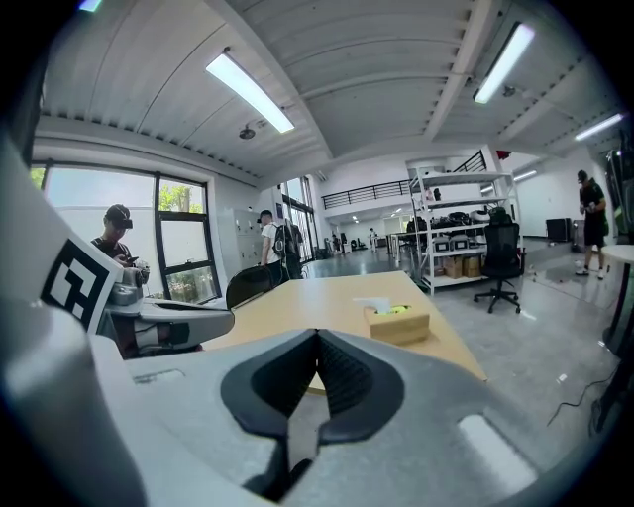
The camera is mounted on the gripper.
> Compute the depth of the spot at pixel x=256, y=323 in camera coordinates. (in metres)
0.59 m
> How far does the camera sit from the spot at pixel x=222, y=243? (in metres)
2.13 m
> Give me the range from the camera to the spot at pixel x=216, y=185. (in metres)
2.09 m
> Please determine whether the spot at pixel x=331, y=228 is closer to the camera than the spot at pixel x=252, y=131. (yes/no)
no
> Quick one: the spot at pixel x=289, y=297 or the spot at pixel x=319, y=208, which is farther out from the camera?
the spot at pixel x=319, y=208
